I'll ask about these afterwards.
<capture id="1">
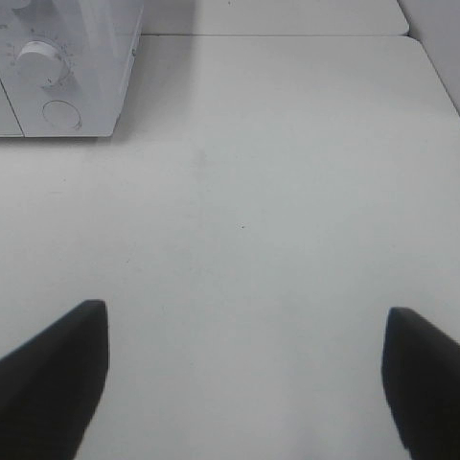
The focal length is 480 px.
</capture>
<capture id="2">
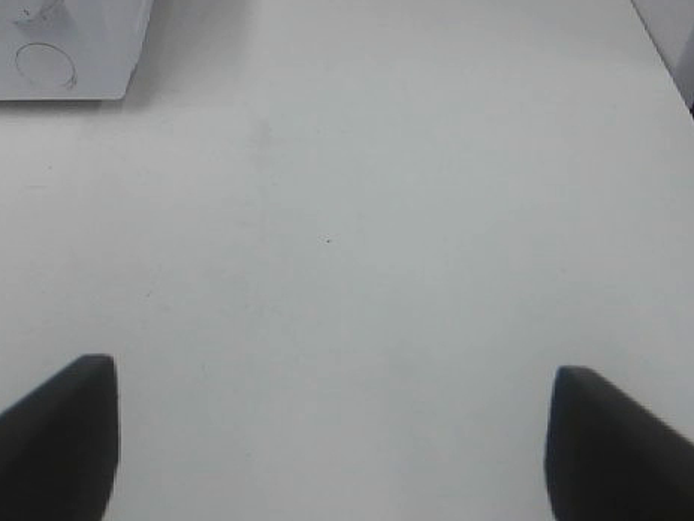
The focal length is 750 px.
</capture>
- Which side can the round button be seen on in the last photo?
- Left.
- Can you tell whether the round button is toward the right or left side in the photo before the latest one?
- Left.
